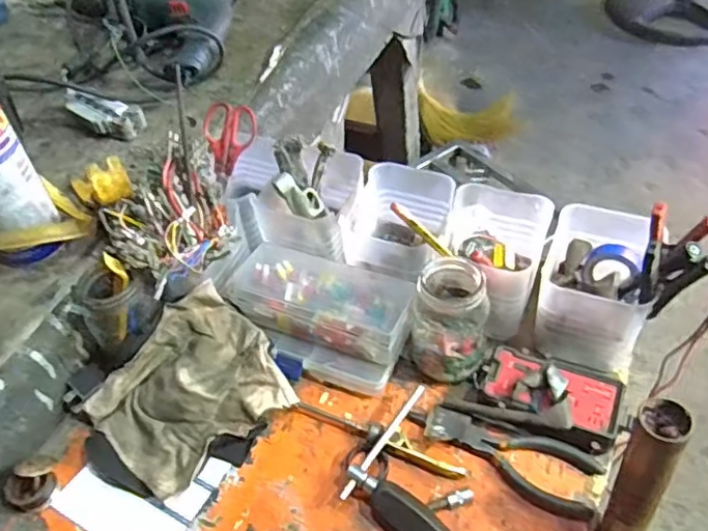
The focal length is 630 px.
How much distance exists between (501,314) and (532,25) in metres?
1.632

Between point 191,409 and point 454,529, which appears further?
point 191,409

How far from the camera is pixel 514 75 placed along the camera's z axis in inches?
67.83

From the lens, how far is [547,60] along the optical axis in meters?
1.774

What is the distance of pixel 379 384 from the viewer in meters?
0.531

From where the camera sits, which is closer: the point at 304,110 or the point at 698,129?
the point at 304,110

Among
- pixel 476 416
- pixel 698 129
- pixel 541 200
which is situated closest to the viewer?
pixel 476 416

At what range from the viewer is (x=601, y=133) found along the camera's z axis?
1532mm

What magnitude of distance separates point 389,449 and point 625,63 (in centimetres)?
161.7

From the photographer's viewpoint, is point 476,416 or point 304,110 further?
point 304,110

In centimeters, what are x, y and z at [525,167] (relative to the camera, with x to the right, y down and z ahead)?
(38.7, -22.2, 142.4)

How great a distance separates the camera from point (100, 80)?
80.5cm

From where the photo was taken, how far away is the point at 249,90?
0.766 m

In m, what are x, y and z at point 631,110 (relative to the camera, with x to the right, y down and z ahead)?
(0.707, -0.394, 1.605)

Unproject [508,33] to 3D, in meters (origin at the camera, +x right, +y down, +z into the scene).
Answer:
(0.470, -0.705, 1.913)

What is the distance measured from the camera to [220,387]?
20.82 inches

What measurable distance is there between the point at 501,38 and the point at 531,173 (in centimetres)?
68.6

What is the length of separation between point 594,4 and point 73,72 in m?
1.688

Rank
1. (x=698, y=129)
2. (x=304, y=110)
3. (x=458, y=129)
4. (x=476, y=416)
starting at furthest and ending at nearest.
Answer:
1. (x=698, y=129)
2. (x=458, y=129)
3. (x=304, y=110)
4. (x=476, y=416)

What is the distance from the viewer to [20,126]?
2.368 feet

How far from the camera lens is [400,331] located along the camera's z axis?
52.7 cm

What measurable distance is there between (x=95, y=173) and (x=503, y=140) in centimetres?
106.7

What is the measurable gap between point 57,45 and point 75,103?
0.232 metres
